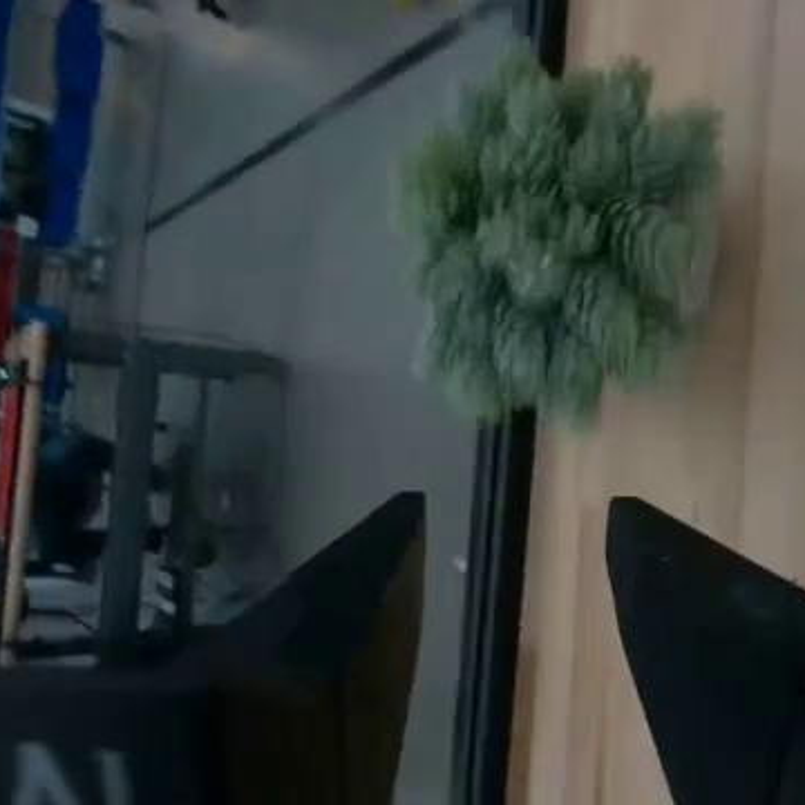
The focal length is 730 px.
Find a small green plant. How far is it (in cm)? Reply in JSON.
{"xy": [569, 231], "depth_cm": 25.1}
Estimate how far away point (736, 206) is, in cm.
31.9
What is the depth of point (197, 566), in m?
2.919
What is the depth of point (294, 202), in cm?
306.4
